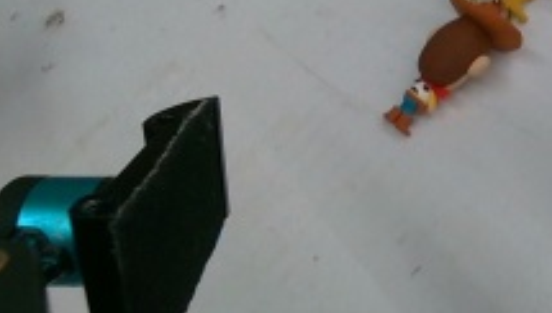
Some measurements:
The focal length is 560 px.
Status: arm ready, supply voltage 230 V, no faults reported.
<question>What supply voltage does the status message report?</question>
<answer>The status message reports a supply voltage of 230 V.</answer>
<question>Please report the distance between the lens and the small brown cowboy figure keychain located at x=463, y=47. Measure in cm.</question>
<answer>23.6 centimetres, roughly.</answer>
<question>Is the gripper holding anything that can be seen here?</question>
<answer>No, nothing can be seen in the gripper.</answer>
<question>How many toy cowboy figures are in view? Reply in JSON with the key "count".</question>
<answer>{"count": 1}</answer>
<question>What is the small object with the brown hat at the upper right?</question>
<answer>It is a small toy figure that looks like a cowboy.</answer>
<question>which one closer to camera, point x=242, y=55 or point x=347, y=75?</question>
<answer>That's point x=347, y=75.</answer>
